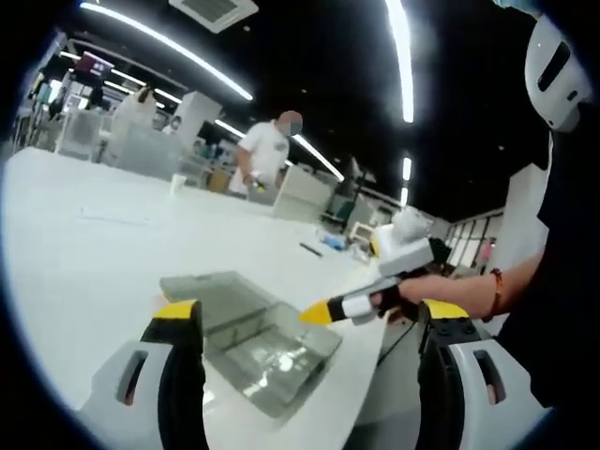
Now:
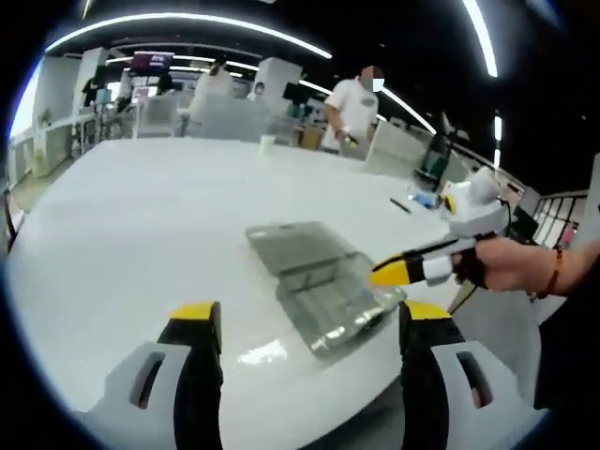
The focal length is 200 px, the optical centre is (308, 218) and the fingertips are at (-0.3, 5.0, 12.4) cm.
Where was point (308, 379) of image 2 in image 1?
[267, 438]
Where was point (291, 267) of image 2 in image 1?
[216, 324]
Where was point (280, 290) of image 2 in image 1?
[208, 348]
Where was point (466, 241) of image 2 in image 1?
[388, 280]
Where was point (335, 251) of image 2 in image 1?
[257, 303]
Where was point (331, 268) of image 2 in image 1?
[256, 321]
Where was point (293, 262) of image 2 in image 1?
[218, 318]
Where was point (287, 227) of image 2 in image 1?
[203, 278]
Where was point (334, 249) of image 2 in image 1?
[256, 301]
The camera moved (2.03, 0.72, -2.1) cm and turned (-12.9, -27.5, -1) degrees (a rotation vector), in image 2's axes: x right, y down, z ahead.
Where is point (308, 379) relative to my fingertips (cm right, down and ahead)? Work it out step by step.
In image 1: (267, 438)
Lens distortion: too large to triangulate
Depth by eye ~ 16.8 cm
Right of the camera ~ 0.0 cm
Down from the camera ~ 17.8 cm
Offset = (right, down, depth) - fingertips = (0.0, 17.8, 16.8) - (-0.3, 5.0, 12.4) = (0.3, 12.8, 4.4) cm
If I closed now, would that point be between the fingertips? no
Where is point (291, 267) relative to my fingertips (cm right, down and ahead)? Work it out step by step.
In image 1: (216, 324)
Lens distortion: too large to triangulate
Depth by eye ~ 25.9 cm
Right of the camera ~ -2.3 cm
Down from the camera ~ 6.5 cm
Offset = (right, down, depth) - fingertips = (-2.3, 6.5, 25.9) - (-0.3, 5.0, 12.4) = (-2.0, 1.5, 13.5) cm
If I closed now, would that point be between the fingertips? no
